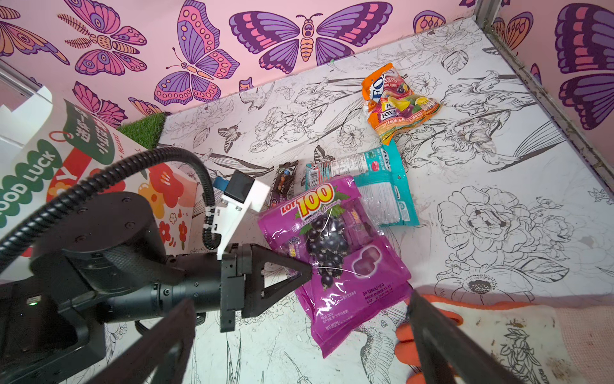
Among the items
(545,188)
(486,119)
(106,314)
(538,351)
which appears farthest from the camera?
(486,119)

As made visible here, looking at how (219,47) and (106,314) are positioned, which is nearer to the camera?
(106,314)

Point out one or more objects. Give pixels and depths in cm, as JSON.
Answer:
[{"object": "purple glossy plastic grape-gummy bag", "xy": [335, 252], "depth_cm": 24.4}, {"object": "brown bar wrapper", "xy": [282, 183], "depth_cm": 39.1}, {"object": "orange glossy packet", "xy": [398, 102], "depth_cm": 37.9}, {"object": "teal flat plastic packet", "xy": [382, 189], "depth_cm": 32.9}, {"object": "flat orange glove", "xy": [505, 333], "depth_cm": 22.4}]

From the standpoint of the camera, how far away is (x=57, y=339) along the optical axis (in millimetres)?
163

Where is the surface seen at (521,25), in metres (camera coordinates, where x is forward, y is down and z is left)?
(0.429, -0.302, -0.438)

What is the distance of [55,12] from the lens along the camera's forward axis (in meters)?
0.496

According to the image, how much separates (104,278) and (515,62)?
2.373 feet

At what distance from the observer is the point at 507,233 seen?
0.924ft

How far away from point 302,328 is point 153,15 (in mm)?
687

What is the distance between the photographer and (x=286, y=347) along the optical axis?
29.9cm

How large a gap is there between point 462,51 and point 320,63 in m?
0.325

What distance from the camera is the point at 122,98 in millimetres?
680

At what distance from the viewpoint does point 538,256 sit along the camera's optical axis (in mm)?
261

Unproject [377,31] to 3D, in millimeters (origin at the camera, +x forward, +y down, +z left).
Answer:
(539, -365, -189)

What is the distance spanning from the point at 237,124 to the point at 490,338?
1.895 ft

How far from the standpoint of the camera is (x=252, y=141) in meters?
0.512

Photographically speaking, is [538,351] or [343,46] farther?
[343,46]

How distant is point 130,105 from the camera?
2.300 feet
